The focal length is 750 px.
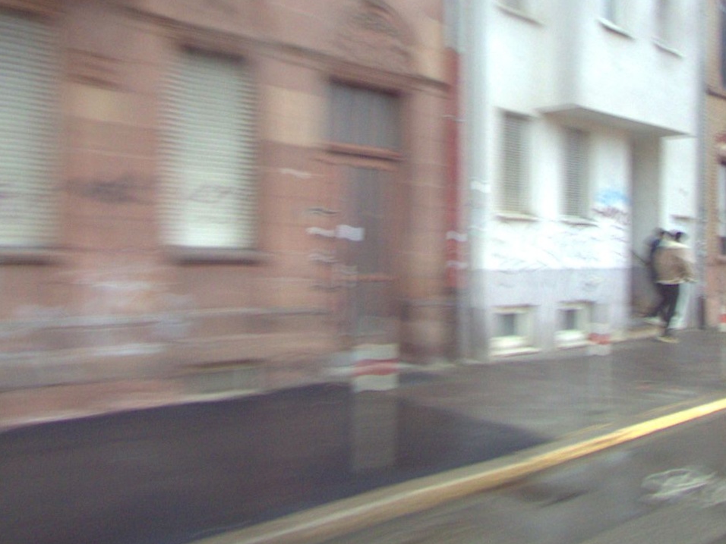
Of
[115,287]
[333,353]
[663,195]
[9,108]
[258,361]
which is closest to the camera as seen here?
[9,108]

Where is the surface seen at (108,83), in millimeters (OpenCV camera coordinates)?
(-2241, -1596, 6441)

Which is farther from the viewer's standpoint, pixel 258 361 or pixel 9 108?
pixel 258 361

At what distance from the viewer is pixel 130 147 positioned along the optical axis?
6.60m

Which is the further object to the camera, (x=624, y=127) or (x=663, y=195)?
(x=663, y=195)

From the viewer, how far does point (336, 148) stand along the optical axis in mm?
8728

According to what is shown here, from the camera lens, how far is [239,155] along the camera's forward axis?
7.76 meters

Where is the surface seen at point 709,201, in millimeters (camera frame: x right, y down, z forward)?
(6688, -1330, 15053)

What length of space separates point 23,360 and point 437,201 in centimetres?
542

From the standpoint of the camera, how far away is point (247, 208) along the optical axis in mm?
7848

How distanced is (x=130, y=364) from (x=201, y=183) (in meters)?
1.94

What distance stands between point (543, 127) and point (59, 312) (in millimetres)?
7547

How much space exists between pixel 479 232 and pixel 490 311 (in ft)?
3.65

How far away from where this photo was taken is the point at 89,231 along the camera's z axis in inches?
250

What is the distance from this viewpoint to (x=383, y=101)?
9305 millimetres

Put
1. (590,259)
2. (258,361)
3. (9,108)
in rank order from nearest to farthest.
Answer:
(9,108) → (258,361) → (590,259)

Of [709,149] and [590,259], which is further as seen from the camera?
[709,149]

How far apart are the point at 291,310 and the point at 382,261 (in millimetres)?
1847

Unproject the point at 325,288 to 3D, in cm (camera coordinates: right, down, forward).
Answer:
(-45, 19, 876)

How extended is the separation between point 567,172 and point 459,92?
9.88ft

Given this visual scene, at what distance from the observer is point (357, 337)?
9.11m

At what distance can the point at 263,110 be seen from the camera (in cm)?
772

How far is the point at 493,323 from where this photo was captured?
1045 cm
